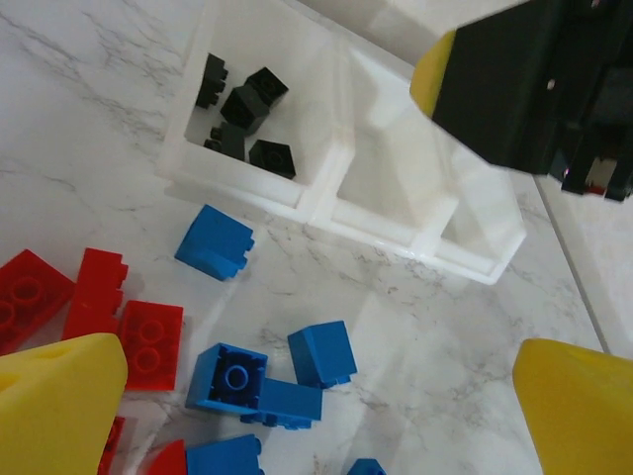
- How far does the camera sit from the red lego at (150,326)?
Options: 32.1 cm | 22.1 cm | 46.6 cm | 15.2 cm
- 22.1 cm
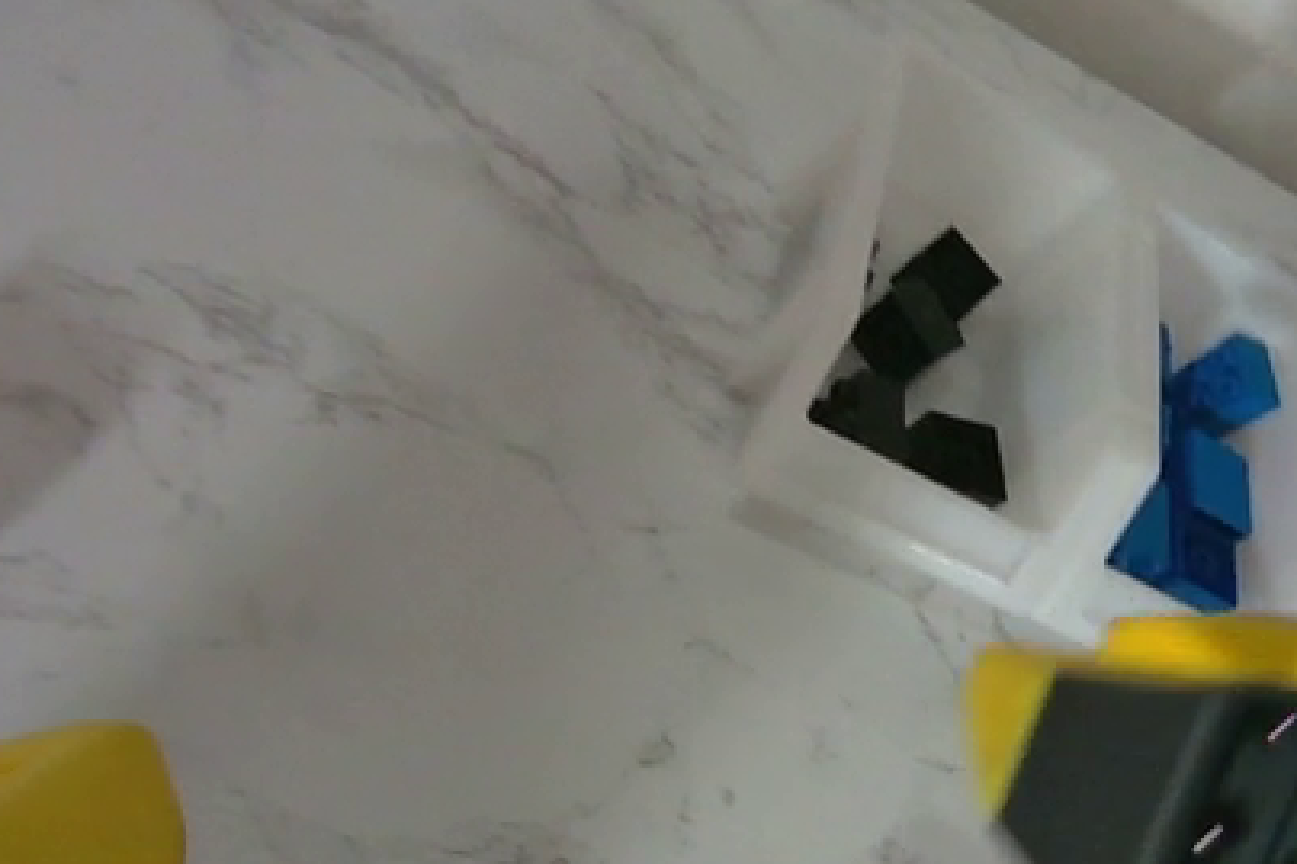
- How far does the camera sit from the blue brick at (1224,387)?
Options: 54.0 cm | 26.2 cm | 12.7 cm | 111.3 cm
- 54.0 cm
